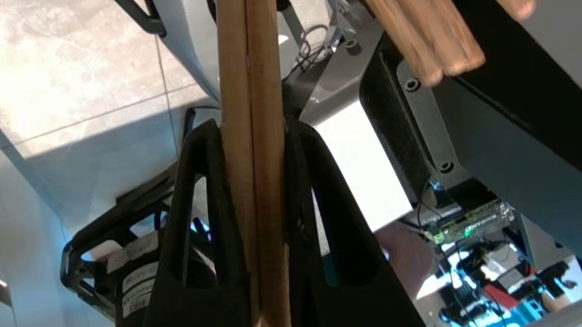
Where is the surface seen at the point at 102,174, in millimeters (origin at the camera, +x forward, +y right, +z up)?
(1289, -524, -30)

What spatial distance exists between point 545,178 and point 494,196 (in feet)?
0.61

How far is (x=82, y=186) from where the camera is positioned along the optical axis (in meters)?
1.28

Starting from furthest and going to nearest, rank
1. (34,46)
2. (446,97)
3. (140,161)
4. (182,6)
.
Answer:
1. (140,161)
2. (34,46)
3. (182,6)
4. (446,97)

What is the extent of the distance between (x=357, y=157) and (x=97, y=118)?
877 mm

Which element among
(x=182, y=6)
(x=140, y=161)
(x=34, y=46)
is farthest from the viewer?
(x=140, y=161)

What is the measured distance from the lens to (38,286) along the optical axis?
0.81 m

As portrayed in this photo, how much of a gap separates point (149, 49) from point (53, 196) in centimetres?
55.3

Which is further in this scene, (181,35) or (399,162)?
(181,35)

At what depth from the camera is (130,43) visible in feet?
3.12

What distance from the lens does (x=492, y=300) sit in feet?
7.40

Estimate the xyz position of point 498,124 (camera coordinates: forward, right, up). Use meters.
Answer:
(0.286, 0.111, 0.021)

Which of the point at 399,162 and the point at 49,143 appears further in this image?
the point at 49,143

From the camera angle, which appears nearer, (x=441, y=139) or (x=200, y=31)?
(x=441, y=139)

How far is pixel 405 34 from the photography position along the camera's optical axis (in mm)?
143

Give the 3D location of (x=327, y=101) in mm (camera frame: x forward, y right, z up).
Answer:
(345, 22, 43)

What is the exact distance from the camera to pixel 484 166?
35.9cm

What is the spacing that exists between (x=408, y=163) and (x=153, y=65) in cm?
77.7

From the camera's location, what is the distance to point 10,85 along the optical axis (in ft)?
2.89

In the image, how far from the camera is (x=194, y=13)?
0.60m

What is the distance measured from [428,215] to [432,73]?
32.7 cm

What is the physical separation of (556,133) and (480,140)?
0.09 meters

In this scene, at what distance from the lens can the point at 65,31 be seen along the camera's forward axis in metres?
0.85
